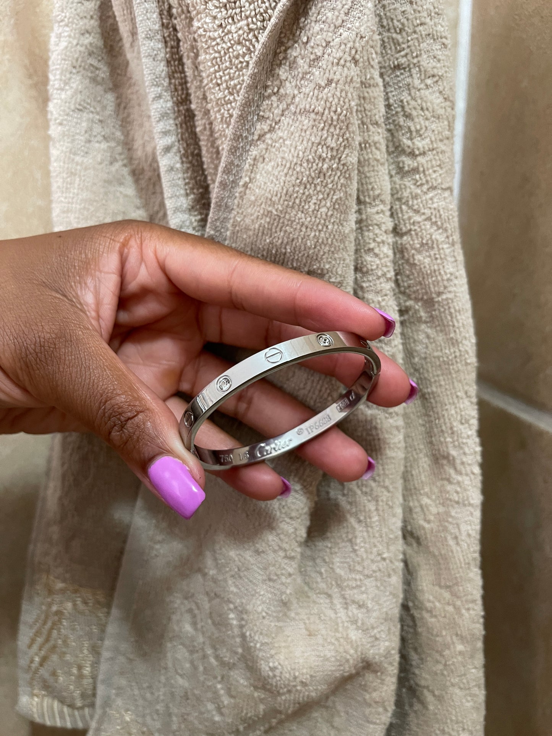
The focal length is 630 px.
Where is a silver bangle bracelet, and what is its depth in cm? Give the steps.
Pixel: (262, 370)
Opposite edges: (184, 444), (372, 351)
Apparent size = sqrt((372 - 184)**2 + (444 - 351)**2) = 210 px
Actual size ~ 5.9 cm
Depth = focal length * actual size / apparent size = 630 * 5.9 / 210 = 17.7 cm
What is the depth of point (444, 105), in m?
0.180
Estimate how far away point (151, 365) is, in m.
0.221
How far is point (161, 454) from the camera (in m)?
0.166
